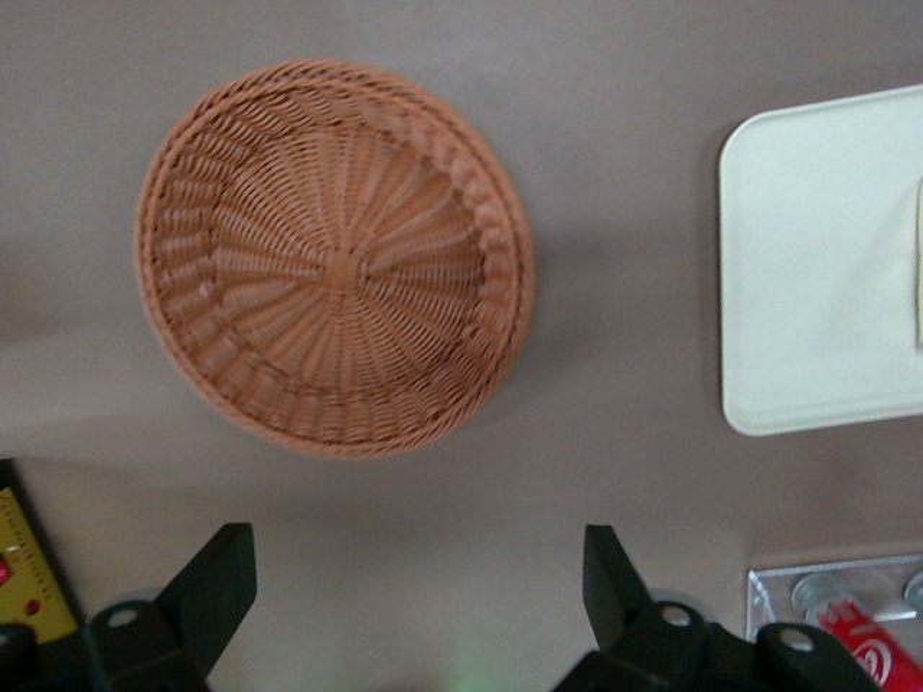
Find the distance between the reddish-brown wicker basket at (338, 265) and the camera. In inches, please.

Somewhere near 17.6in.

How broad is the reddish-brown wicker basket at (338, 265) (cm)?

Something like 28.8cm.

